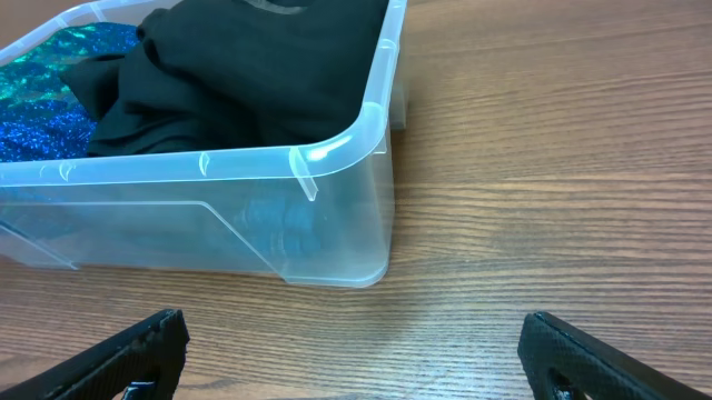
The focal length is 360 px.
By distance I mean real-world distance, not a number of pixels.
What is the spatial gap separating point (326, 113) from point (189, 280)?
182 millimetres

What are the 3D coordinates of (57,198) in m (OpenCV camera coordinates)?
(-0.165, 0.000, 0.199)

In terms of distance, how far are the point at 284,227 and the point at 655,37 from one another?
16.86 inches

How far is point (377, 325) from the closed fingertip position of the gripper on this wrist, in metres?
0.141

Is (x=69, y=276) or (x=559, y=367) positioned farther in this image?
(x=69, y=276)

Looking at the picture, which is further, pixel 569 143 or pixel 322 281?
pixel 569 143

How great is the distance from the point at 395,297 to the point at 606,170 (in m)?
0.187

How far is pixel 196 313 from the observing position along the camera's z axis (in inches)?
10.32

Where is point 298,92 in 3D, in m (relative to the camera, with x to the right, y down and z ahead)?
(-0.029, -0.056, 0.192)

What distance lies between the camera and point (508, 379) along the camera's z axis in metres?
0.193

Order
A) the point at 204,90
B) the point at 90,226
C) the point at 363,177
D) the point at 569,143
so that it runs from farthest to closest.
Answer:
the point at 569,143
the point at 90,226
the point at 204,90
the point at 363,177

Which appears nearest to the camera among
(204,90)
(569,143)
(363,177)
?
(363,177)

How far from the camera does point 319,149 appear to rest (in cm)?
14.1

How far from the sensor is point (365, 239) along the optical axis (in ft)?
0.674

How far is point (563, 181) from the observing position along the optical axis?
0.271 m

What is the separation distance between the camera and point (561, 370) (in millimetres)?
76

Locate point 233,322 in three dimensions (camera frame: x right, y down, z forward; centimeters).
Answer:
(-8.4, 8.7, 25.1)

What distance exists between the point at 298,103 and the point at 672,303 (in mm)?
235

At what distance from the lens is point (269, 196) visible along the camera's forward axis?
0.170 m

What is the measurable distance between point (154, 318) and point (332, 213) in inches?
4.03

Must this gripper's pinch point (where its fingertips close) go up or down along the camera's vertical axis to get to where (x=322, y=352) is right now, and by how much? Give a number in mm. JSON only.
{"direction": "down", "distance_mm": 61}

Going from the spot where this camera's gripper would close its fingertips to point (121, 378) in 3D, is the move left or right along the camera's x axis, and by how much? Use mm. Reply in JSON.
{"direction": "left", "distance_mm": 46}

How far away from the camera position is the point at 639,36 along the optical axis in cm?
37.5

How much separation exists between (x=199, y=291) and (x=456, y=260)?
192 mm

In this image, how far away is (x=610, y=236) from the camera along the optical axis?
0.234m

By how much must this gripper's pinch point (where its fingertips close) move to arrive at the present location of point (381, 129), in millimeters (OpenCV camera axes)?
(12, -63, 54)

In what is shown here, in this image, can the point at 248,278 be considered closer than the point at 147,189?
No
